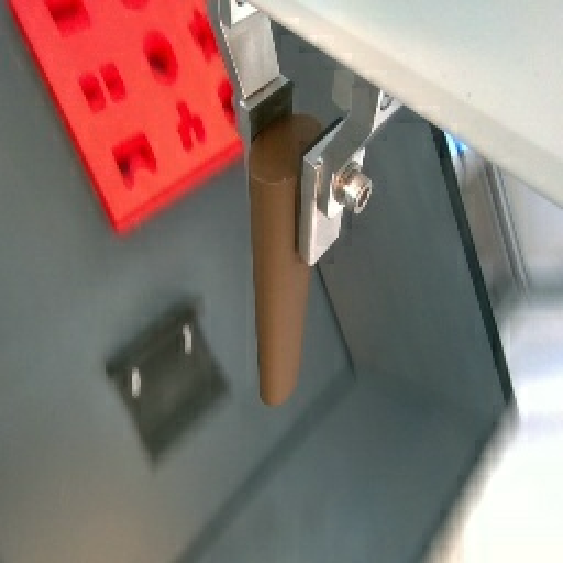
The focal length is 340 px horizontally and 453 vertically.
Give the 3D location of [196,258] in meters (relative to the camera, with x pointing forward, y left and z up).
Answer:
(0.479, 0.109, 0.024)

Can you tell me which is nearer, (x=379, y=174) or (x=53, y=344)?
(x=53, y=344)

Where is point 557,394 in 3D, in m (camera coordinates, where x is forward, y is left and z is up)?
(0.676, -0.561, -0.169)

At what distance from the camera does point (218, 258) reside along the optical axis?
49.4 centimetres

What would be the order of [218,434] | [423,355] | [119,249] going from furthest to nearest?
1. [423,355]
2. [218,434]
3. [119,249]

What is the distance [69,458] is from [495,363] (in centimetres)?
60.5

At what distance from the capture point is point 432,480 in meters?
0.509

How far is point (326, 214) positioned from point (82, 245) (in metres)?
0.386

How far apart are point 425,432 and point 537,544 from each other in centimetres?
17.9

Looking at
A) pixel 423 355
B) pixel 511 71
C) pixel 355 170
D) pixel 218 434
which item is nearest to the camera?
pixel 511 71

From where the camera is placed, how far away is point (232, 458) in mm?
495

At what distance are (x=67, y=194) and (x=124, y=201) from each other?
0.258ft

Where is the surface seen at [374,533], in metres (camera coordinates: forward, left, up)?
(0.473, -0.139, -0.263)

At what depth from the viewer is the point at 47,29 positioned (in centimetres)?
35.8

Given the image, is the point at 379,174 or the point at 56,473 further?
the point at 379,174

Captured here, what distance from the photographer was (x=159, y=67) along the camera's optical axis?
423 millimetres

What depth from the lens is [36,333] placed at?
1.271 ft

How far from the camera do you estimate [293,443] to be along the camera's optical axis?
534 millimetres

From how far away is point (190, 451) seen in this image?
466mm

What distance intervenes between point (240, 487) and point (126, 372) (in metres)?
0.209

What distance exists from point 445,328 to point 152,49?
0.508 meters

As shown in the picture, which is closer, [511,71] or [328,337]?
[511,71]

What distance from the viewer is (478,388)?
540 millimetres
